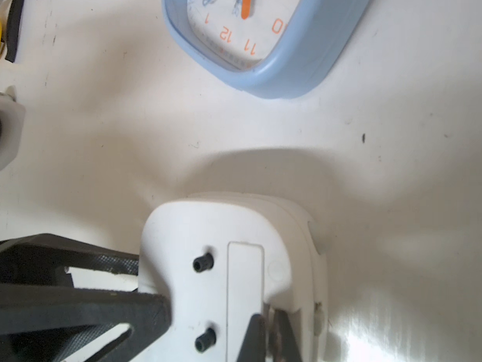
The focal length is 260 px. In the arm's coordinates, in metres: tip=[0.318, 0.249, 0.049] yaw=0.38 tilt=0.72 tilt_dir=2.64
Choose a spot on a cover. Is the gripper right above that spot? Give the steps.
Cover: at (245, 274)
Spot straight below the gripper: (303, 295)
Gap right in the picture ≈ -0.010 m
Gap up in the picture ≈ 0.016 m
Picture right, in the arm's axes = (cos(yaw), sin(yaw)) = (cos(0.38), sin(0.38)) = (0.929, 0.371)
Picture up, in the arm's axes = (-sin(yaw), cos(yaw)) = (-0.371, 0.929)
Move = gap right · picture right + gap up · picture up = -0.010 · (0.929, 0.371) + 0.016 · (-0.371, 0.929) = (-0.015, 0.011) m
New position = tip + move = (0.318, 0.249) + (-0.015, 0.011) = (0.303, 0.260) m
Distance to move = √((-0.015)² + 0.011²) = 0.019 m
Lined up (within 0.02 m)? 0.019 < 0.02, so yes
